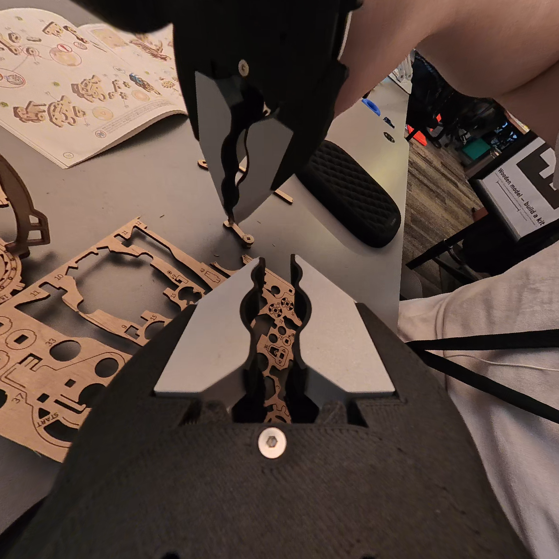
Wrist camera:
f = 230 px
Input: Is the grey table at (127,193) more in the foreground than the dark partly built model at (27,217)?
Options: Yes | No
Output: No
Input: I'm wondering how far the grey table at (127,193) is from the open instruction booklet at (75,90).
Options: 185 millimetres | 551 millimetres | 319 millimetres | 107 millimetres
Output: 107 millimetres
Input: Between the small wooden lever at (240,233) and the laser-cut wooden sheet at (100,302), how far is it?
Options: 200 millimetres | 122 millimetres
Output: 122 millimetres
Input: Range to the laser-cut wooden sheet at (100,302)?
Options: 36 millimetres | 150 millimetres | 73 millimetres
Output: 150 millimetres
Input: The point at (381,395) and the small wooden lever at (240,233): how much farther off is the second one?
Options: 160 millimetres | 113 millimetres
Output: 160 millimetres
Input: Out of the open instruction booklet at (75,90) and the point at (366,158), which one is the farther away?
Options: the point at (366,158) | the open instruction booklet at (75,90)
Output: the point at (366,158)
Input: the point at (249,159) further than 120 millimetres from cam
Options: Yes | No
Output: Yes
